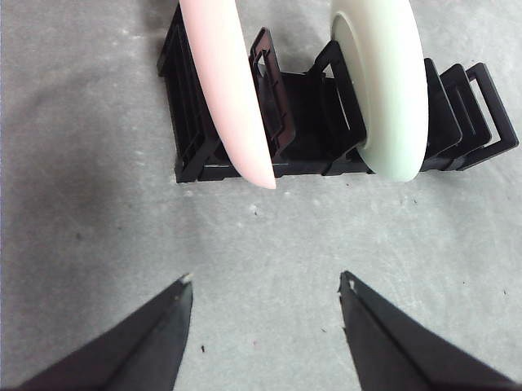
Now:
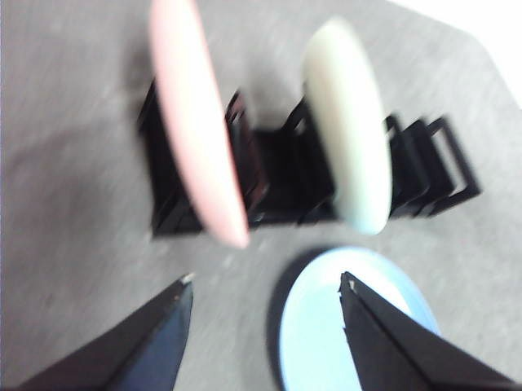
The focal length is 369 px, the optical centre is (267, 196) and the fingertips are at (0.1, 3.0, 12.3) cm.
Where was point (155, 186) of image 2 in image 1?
[178, 129]
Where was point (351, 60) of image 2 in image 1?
out of view
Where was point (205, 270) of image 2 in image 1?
[230, 214]
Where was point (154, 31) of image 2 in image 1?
out of view
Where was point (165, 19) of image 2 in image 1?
out of view
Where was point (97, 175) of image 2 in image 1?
[119, 117]
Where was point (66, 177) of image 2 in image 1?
[88, 118]
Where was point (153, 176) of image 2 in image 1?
[176, 118]
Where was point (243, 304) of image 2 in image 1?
[268, 249]
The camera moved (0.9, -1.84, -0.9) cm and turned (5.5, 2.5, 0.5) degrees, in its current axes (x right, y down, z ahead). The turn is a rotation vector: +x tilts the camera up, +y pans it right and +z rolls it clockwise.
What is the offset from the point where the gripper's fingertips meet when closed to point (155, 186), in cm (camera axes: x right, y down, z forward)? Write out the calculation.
Same point in image 1: (178, 129)
Lens distortion: small
Corrected for the turn = (178, 129) rotated by (-5.5, -2.5, -0.5) degrees = (162, 165)
Parallax in y = 165 - 186 = -21 px
Pixels from centre = 165 - 196 = -31 px
Depth = (focal length * move down - pixels from centre * move ahead) / parallax = (369 * (-1.84) - (-31) * (-0.9)) / (-21) = (-678.96 - 27.9) / (-21) = -706.86 / (-21) = 33.7 cm
Right of the camera = (x - centre x) * depth / focal length = (155 - 267) * 33.7 / 369 = -10.2 cm
Down from the camera = (y - centre y) * depth / focal length = (186 - 196) * 33.7 / 369 = -0.9 cm
From the fingertips = (right, down, depth) - fingertips = (-10.2, -0.9, 33.7) - (0.1, 3.0, 12.3) = (-10.3, -3.9, 21.4) cm
Between the fingers? no
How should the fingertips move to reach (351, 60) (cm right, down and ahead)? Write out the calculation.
Same point in image 1: out of view, so can't triangulate
Depth by eye ~ 27.7 cm
Right of the camera ~ 6.2 cm
Down from the camera ~ -10.1 cm
From the fingertips = (right, down, depth) - fingertips = (6.2, -10.1, 27.7) - (0.1, 3.0, 12.3) = (6.1, -13.1, 15.4) cm
Between the fingers? no
